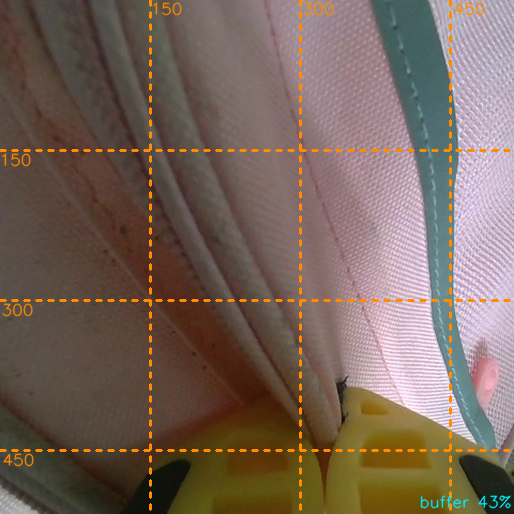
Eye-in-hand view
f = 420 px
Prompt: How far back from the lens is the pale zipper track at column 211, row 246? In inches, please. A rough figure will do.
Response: 2 in

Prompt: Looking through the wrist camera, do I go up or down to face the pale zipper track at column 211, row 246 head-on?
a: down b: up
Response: b

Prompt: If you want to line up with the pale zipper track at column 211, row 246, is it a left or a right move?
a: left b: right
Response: a

